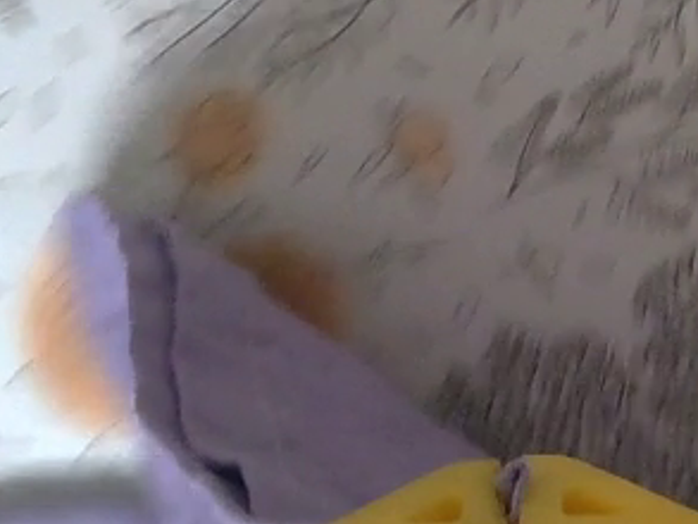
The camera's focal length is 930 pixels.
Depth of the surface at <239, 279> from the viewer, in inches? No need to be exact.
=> That's 8 inches.
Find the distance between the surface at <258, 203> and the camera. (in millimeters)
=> 207 millimeters from the camera.
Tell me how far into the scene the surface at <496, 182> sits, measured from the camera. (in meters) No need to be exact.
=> Maybe 0.19 meters.
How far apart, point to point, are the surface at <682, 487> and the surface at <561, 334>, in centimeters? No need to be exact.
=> That's roughly 4 centimeters.
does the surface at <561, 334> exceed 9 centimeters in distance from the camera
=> Yes
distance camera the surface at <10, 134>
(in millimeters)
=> It's about 224 millimeters away.
